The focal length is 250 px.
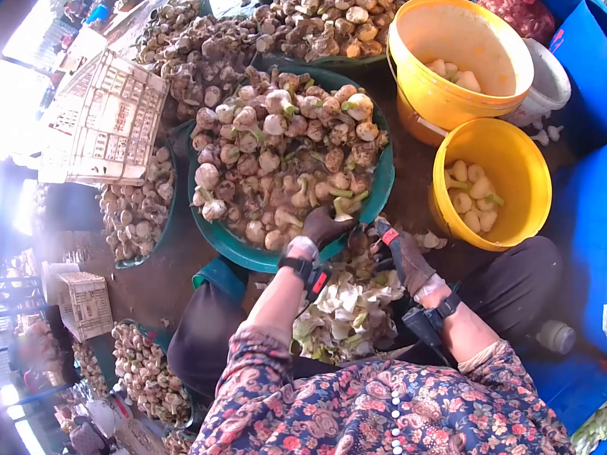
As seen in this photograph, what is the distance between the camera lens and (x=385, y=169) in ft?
1.684

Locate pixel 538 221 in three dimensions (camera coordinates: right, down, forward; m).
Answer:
(0.465, -0.016, 0.316)

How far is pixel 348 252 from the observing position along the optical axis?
2.000 feet

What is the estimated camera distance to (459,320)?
289mm

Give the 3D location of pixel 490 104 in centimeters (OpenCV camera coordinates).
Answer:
(31.2, -21.8, 28.6)

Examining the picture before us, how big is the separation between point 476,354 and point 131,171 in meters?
0.865

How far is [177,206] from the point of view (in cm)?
87.6

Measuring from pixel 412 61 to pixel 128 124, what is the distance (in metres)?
0.681

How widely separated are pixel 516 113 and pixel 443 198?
1.500 feet

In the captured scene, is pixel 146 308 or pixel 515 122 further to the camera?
pixel 146 308

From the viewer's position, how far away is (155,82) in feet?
1.743

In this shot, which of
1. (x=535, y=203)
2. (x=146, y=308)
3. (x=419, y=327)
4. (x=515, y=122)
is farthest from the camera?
(x=146, y=308)

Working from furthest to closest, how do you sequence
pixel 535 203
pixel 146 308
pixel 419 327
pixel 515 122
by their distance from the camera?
1. pixel 146 308
2. pixel 515 122
3. pixel 535 203
4. pixel 419 327

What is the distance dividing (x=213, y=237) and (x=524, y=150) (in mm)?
799

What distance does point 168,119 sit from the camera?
64.4 centimetres

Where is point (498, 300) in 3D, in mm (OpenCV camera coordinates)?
(311, 117, 289)

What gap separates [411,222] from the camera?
0.628m

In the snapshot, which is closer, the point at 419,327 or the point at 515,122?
the point at 419,327

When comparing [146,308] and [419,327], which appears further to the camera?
[146,308]

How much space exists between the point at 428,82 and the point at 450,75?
33.8 cm

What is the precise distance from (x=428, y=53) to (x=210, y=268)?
2.648 ft

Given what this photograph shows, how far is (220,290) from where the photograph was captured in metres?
0.531

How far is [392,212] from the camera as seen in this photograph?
0.645 meters
